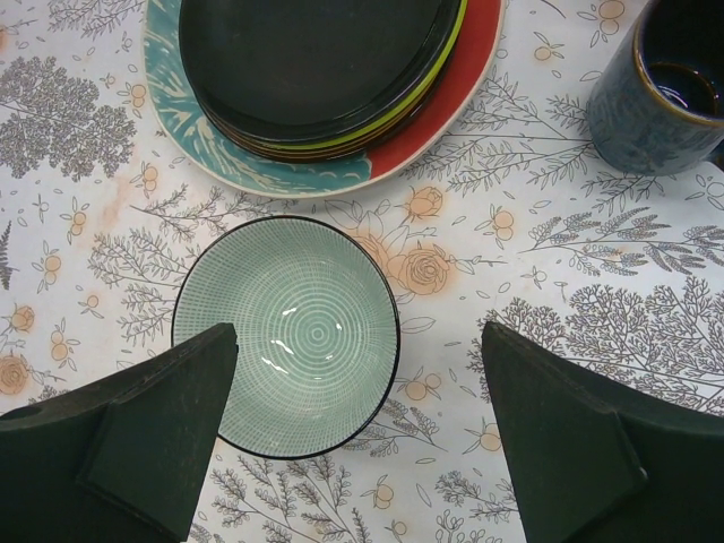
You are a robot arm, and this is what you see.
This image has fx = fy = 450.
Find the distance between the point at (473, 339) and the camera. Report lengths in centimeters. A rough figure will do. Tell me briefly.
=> The point at (473, 339) sits 24 centimeters from the camera.
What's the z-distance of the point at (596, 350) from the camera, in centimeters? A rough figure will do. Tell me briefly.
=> The point at (596, 350) lies at roughly 23 centimeters from the camera.
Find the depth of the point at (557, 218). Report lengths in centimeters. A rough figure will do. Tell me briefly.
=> The z-distance from the camera to the point at (557, 218) is 24 centimeters.
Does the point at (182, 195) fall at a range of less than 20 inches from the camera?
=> yes
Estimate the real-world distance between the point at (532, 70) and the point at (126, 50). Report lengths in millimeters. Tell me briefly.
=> The point at (532, 70) and the point at (126, 50) are 268 millimeters apart.
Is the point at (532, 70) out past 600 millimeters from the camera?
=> no
